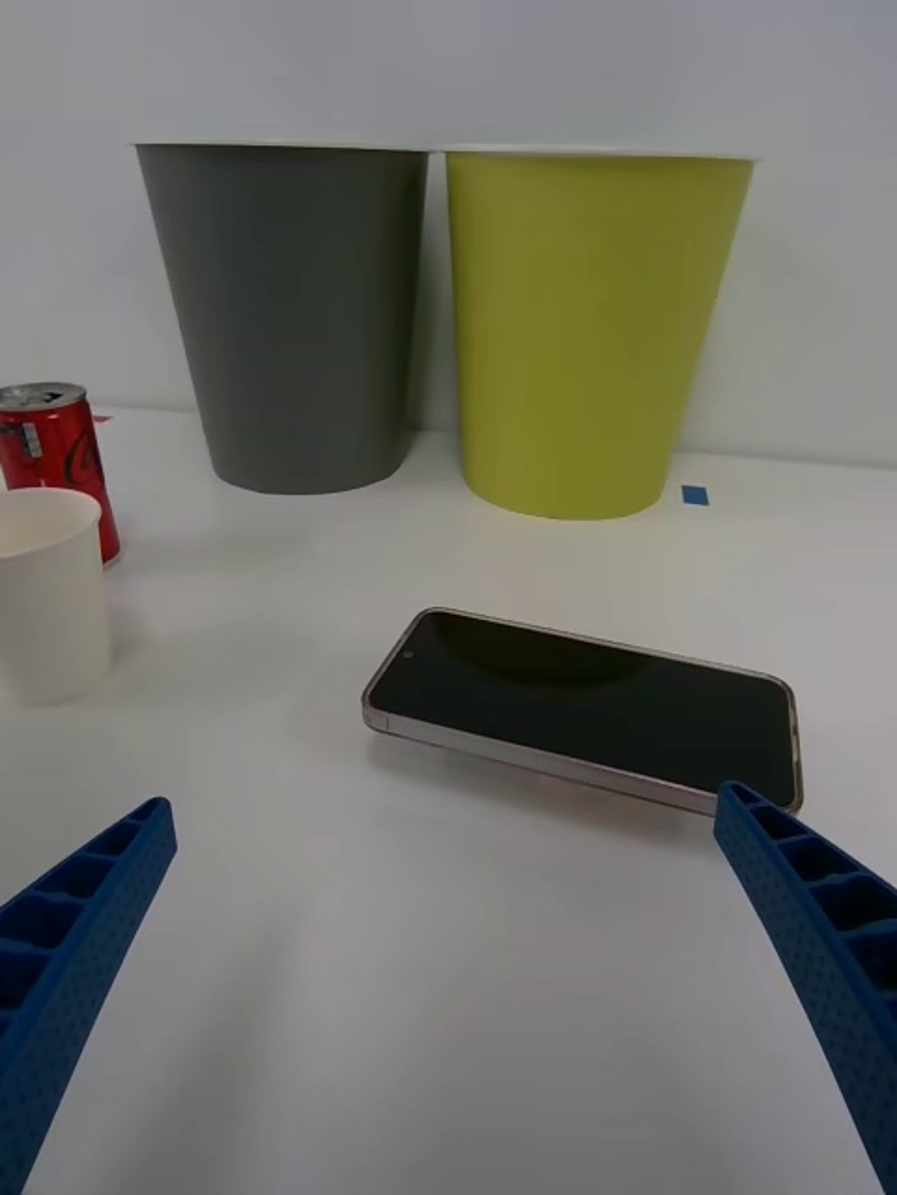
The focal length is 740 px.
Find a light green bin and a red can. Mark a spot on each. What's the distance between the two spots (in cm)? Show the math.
Light green bin: pixel (591, 327), depth ~ 44.9 cm
Red can: pixel (55, 458), depth ~ 39.7 cm
Difference in the image plane ~ 31.6 cm
Depth difference = 44.9 - 39.7 = 5.2 cm
Total distance = sqrt(difference in the image plane**2 + depth difference**2) = sqrt(31.6**2 + 5.2**2) = 32.0 cm
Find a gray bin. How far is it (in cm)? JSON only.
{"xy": [298, 316], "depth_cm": 47.9}
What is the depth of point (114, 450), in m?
0.630
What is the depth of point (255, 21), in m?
0.545
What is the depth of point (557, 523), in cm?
52.0
